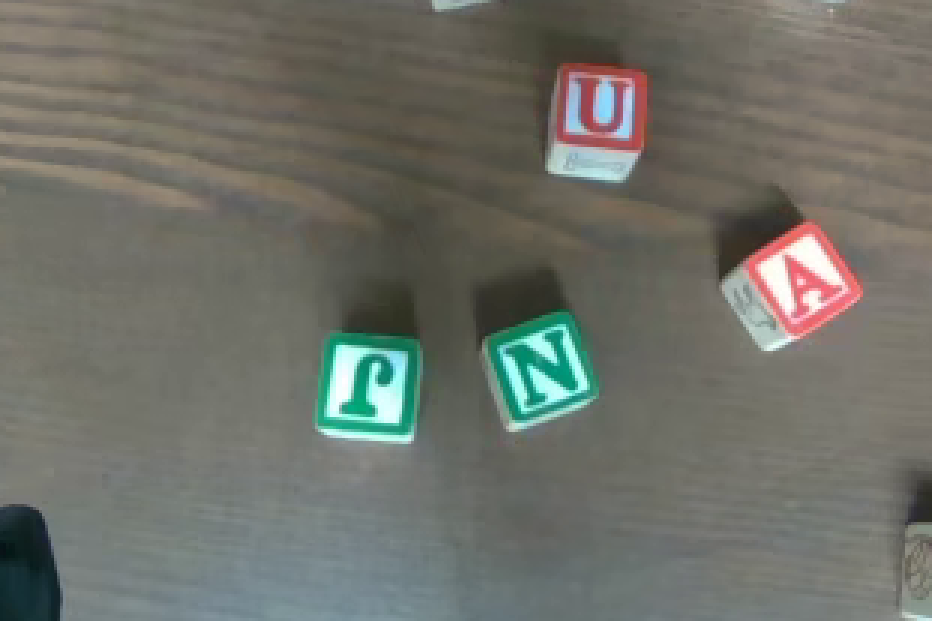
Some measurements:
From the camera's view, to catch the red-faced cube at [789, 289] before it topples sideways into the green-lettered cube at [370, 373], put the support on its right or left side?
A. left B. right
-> A
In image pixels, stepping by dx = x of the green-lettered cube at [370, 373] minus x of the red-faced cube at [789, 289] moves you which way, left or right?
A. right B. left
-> B
